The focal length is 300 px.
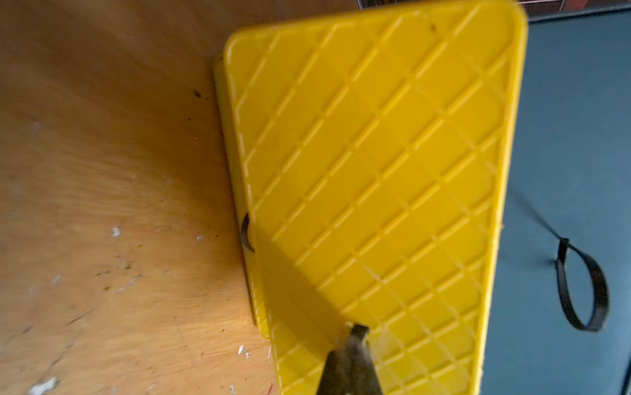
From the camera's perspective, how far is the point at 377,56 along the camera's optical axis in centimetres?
7.2

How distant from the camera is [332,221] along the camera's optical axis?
9.4 cm

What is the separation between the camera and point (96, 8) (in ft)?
0.424

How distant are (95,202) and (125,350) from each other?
69 mm

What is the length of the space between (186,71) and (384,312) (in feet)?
0.508

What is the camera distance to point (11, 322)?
0.373ft

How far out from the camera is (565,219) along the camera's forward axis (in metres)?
0.128

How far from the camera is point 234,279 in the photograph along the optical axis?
0.708 feet

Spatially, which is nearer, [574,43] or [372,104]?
[372,104]

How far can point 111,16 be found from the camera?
13.4 cm

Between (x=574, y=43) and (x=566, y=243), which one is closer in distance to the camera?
(x=574, y=43)

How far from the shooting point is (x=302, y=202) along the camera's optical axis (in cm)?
9.7

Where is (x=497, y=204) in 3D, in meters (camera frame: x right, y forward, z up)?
(0.047, 0.074, -0.002)

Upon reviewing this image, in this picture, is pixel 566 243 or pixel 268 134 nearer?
pixel 268 134

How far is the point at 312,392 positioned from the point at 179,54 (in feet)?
0.552

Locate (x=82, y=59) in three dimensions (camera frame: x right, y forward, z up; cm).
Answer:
(-9.2, 12.7, 5.2)

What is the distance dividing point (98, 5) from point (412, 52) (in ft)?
0.441

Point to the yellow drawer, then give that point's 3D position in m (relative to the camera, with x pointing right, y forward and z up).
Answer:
[367,155], at (0.015, 0.082, 0.011)
